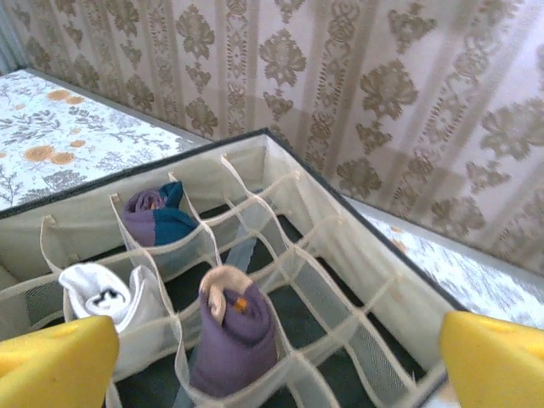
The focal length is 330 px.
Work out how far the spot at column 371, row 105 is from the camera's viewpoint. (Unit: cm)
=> 40.9
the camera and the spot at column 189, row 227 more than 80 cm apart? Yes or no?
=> no
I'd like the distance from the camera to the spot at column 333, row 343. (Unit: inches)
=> 12.5
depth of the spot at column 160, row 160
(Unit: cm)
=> 35.9
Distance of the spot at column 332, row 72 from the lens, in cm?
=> 40.8
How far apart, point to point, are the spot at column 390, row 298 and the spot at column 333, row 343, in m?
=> 0.069
